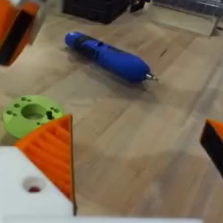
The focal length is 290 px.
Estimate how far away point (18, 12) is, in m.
0.301
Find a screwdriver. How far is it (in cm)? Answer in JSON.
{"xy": [109, 55], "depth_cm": 56.2}
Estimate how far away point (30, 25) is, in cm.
31.5
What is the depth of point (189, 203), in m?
0.348
